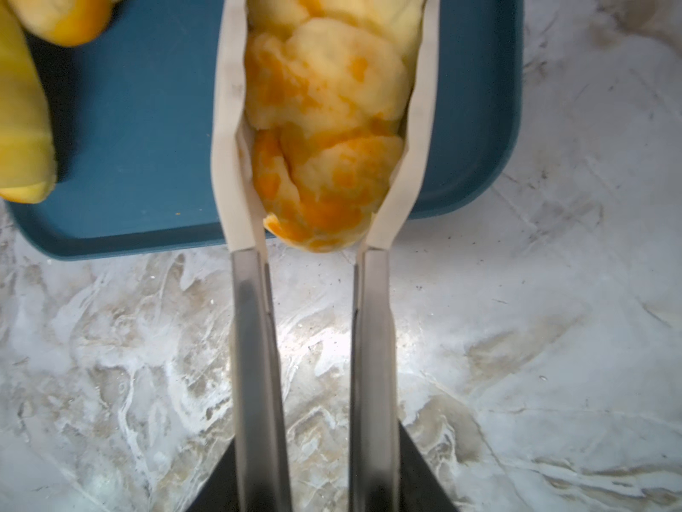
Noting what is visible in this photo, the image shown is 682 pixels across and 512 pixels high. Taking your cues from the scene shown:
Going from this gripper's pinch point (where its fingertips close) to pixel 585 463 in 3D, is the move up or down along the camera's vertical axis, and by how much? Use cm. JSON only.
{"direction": "down", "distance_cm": 5.3}

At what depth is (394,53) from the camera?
0.087 m

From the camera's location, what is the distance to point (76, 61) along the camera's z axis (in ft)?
0.452

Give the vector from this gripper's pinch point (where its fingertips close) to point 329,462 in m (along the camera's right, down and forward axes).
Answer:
(0.000, 0.072, 0.088)

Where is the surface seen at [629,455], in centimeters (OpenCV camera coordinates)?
(14.7, 9.5, 15.9)

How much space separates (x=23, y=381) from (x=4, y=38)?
0.222 metres

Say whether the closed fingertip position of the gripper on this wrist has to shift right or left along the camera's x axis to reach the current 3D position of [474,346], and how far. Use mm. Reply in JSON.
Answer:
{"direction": "right", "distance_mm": 77}

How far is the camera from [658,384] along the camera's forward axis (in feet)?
0.490

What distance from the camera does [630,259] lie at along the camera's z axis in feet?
0.454

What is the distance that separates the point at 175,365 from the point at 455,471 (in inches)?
7.12

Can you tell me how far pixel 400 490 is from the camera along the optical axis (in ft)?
0.213

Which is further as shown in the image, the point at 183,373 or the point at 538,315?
the point at 183,373

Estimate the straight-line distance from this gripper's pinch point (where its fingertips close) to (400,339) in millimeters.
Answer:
76

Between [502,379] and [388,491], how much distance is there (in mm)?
125

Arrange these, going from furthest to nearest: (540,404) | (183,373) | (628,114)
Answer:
(183,373)
(540,404)
(628,114)

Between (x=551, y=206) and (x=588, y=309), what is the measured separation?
50 millimetres

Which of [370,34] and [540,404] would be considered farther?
[540,404]

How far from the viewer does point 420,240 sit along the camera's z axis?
14.6 centimetres

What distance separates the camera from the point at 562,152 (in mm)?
131

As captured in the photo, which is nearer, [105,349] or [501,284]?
[501,284]

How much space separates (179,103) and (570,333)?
0.723ft

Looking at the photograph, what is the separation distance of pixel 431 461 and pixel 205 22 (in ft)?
0.812

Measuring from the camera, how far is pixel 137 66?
0.135m

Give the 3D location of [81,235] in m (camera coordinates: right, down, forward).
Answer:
(-0.159, -0.012, 0.163)

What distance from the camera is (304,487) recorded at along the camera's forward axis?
189mm

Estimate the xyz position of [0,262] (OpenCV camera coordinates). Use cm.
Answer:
(-23.2, 0.4, 17.8)

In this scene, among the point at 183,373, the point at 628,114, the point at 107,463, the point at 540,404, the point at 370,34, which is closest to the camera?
the point at 370,34
